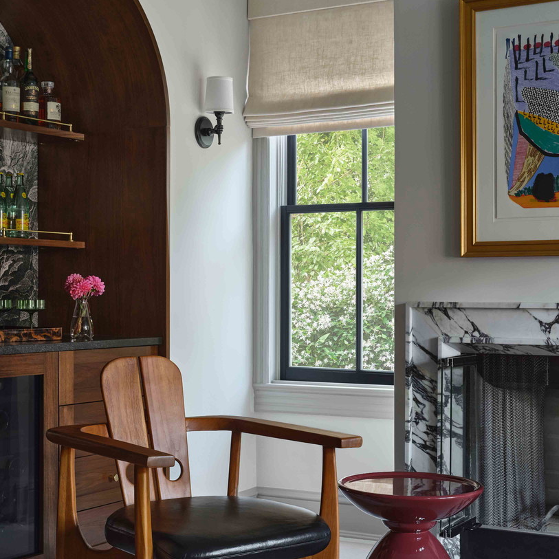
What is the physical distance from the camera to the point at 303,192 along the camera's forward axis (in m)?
4.27

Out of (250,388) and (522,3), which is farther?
(250,388)

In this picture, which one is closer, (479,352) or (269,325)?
(479,352)

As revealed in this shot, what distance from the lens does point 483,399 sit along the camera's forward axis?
9.25ft

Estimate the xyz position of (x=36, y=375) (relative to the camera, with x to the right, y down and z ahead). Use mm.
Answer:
(-848, 336, 2849)

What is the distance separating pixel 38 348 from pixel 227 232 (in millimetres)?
1387

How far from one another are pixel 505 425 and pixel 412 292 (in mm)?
547

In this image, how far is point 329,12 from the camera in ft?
13.2

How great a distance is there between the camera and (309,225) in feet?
13.9

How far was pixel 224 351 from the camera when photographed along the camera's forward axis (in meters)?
3.95

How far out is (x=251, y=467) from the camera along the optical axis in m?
4.19

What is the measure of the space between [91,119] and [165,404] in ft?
5.06

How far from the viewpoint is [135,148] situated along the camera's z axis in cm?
351

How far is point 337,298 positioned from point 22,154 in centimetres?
166

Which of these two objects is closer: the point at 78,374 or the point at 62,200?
the point at 78,374

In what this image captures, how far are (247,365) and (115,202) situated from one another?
3.71ft

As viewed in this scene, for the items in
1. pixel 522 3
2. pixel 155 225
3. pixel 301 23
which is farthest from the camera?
pixel 301 23

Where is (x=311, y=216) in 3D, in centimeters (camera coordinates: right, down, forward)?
(16, -32, 424)

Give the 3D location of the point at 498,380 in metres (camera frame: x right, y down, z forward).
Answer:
(0.74, 0.34, 2.81)

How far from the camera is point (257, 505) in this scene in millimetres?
2345

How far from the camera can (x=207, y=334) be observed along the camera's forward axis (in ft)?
12.5

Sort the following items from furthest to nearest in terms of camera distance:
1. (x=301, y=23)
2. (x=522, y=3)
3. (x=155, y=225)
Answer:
(x=301, y=23) → (x=155, y=225) → (x=522, y=3)

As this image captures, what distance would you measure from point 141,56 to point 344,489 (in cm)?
211
